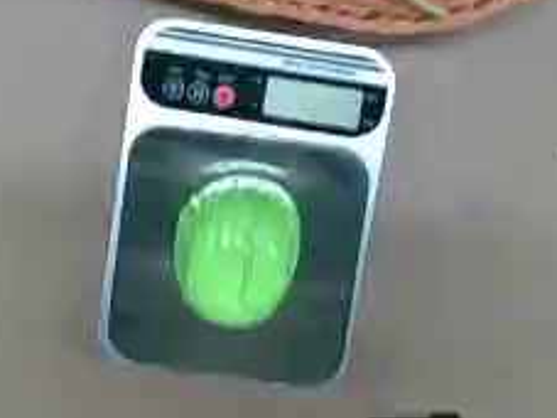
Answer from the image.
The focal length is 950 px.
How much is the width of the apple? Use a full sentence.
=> A gripper closing on the apple needs an opening of about 64 mm.
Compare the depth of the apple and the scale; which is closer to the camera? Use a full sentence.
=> Weighing the apple against the scale for camera distance, the nearer is the apple.
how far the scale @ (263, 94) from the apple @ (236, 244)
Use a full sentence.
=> A string stretched from the scale to the apple would measure 105 mm.
